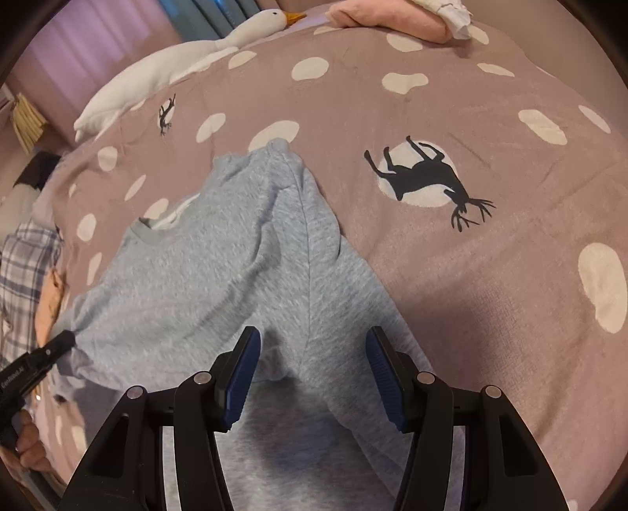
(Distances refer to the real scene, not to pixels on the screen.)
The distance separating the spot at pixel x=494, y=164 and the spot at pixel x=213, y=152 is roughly 33 cm.
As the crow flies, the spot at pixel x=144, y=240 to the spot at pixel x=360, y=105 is 30 cm.
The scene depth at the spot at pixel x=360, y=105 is 22 cm.
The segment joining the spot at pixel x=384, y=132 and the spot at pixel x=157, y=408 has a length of 24 cm.
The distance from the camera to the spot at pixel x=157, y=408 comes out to 6 cm.
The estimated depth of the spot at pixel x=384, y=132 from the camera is 19 cm.
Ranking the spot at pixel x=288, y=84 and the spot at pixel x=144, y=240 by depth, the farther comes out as the spot at pixel x=288, y=84.
